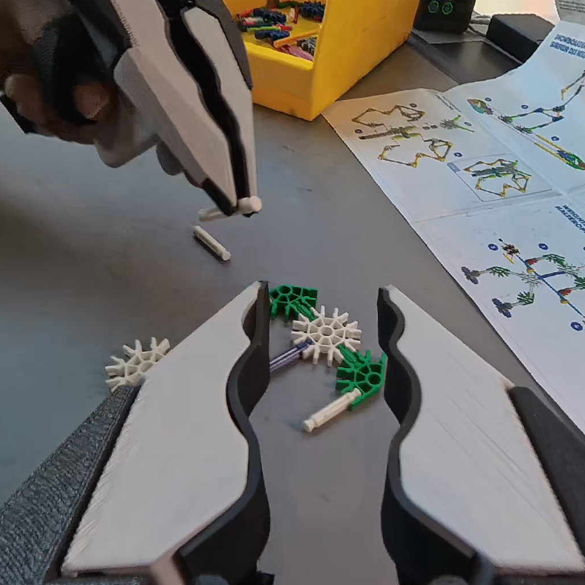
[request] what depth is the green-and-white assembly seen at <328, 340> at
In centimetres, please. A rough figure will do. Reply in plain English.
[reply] Looks like 24 cm.
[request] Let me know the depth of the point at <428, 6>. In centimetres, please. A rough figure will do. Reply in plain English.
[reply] About 60 cm.
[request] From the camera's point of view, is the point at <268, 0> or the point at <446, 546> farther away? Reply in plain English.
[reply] The point at <268, 0> is further away.
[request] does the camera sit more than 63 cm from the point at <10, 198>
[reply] no
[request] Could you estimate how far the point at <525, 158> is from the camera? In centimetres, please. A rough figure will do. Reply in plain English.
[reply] That's 40 cm.
